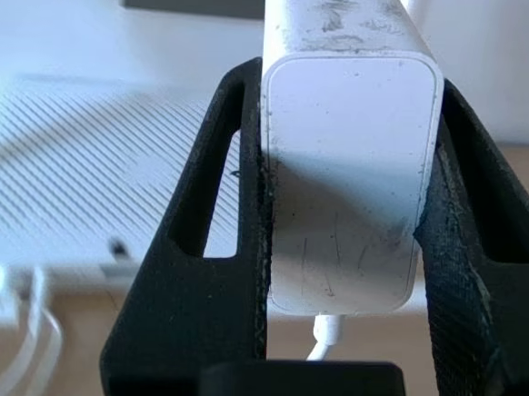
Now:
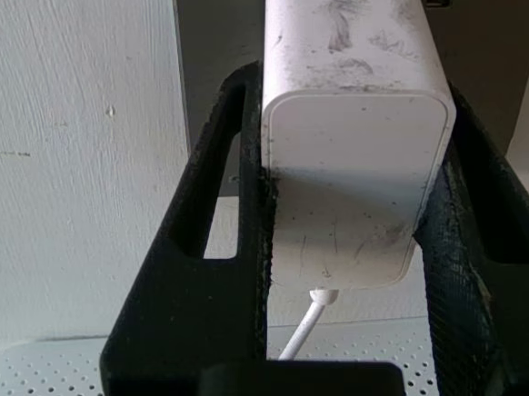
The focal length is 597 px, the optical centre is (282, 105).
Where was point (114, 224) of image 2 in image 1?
[73, 15]
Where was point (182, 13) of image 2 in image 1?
out of view
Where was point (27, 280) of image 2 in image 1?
[18, 39]
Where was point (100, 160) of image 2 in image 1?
out of view
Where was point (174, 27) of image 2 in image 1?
out of view
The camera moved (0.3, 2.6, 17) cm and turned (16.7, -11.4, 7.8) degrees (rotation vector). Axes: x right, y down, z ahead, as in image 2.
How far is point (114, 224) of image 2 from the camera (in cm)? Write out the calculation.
In image 1: (73, 15)
Lens distortion: small
Without the rotation = (73, 15) rotated by (-16.7, 11.4, -7.8) degrees = (201, 211)
Disparity in x = 201 - 114 = 87 px
Pixels from centre = 201 - 282 = -81 px
Depth = (focal length × move right - pixels from centre × move ahead) / disparity = (597 × 0.3 - (-81) × 17) / 87 = (179.1 - (-1377)) / 87 = 1556.1 / 87 = 17.9 cm
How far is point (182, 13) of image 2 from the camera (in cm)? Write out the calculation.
In image 1: out of view, so can't triangulate
Depth by eye ≈ 13.8 cm
